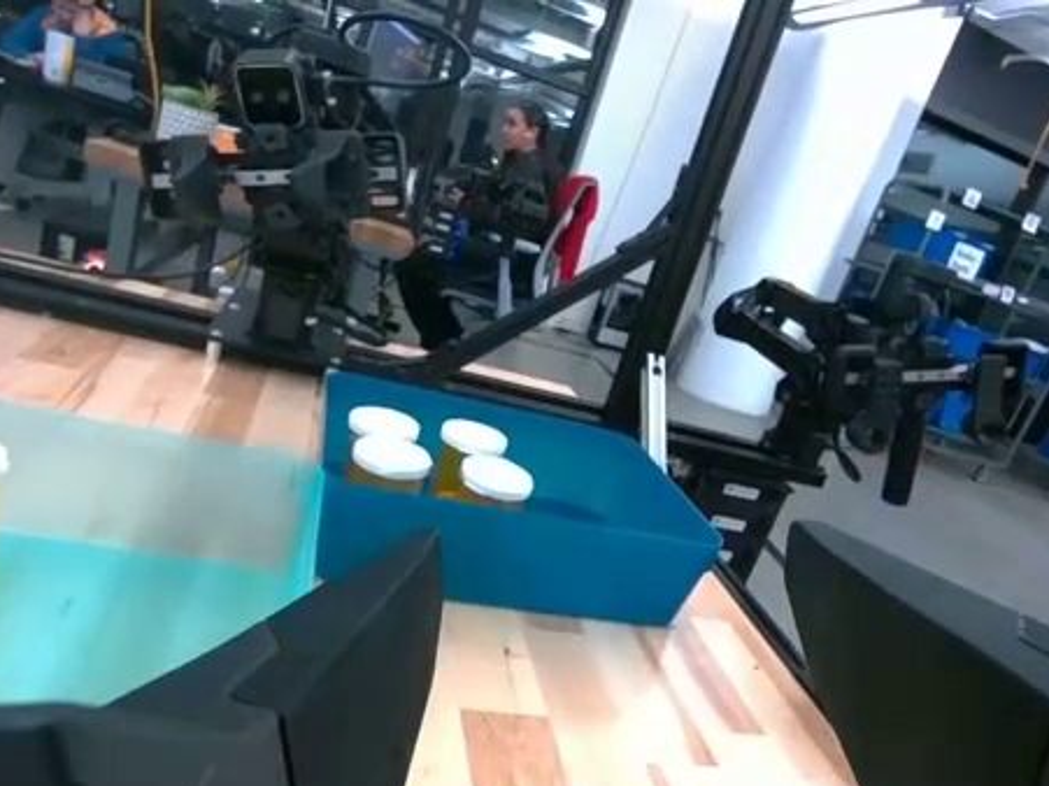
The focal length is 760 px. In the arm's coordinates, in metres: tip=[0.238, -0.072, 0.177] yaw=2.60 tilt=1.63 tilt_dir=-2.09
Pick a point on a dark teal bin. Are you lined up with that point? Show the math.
Dark teal bin: pixel (605, 554)
Where the gripper would land if lowered straight down: below the image
Error right in the image ≈ 0.075 m
Error up in the image ≈ 0.318 m
Image right, in the arm's axes = (cos(yaw), sin(yaw)) = (cos(2.60), sin(2.60)) = (-0.857, 0.516)
Image up, in the arm's axes = (-sin(yaw), cos(yaw)) = (-0.516, -0.857)
Move = error right * image right + error up * image up = 0.075 * (-0.857, 0.516) + 0.318 * (-0.516, -0.857) = (-0.228, -0.234) m
New position = tip + move = (0.238, -0.072) + (-0.228, -0.234) = (0.010, -0.306) m
Length of the move = sqrt((-0.228)^2 + (-0.234)^2) = 0.327 m
Lined up (within 0.02 m)? 0.327 >= 0.02, so no
